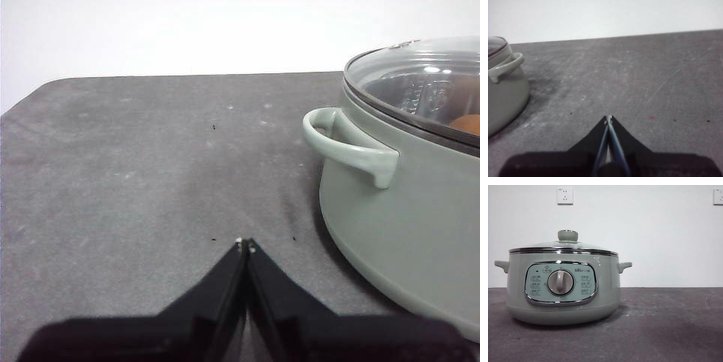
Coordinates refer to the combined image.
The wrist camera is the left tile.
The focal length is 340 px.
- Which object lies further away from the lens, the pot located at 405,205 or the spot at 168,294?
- The spot at 168,294.
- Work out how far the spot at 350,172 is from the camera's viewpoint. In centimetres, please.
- Around 23.7 cm.
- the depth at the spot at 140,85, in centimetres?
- Around 70.1 cm.
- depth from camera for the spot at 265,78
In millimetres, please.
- Around 727 mm.
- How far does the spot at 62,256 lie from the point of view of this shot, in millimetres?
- Around 303 mm.
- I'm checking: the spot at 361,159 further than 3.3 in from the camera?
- Yes.
